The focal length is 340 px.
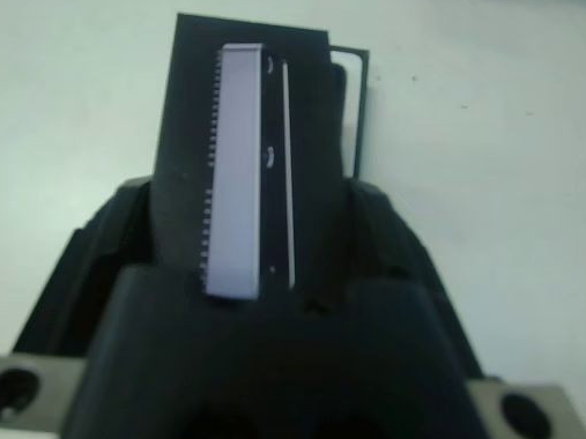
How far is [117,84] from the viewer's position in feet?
0.593

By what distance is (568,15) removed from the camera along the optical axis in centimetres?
23.2

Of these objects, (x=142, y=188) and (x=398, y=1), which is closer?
(x=142, y=188)

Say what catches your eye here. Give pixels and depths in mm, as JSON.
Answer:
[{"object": "lid", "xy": [250, 153], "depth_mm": 96}]

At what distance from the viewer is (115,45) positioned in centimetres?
18.8

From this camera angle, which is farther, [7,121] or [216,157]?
[7,121]

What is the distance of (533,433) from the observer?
0.178 feet

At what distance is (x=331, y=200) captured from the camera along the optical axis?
0.319ft

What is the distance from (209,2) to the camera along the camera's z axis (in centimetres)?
20.5

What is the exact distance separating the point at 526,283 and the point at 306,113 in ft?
0.452

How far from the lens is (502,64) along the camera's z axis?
21.3cm

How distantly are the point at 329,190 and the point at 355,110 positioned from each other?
88 millimetres

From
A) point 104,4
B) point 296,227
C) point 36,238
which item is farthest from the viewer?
point 104,4

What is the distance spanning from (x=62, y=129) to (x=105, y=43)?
6.2 centimetres

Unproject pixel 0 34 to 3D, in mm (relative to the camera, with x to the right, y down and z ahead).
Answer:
(-176, -113, 180)

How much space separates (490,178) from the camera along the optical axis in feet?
0.620

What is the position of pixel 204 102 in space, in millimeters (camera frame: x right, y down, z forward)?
(-27, -36, 101)

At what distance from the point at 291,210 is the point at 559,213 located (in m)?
0.162
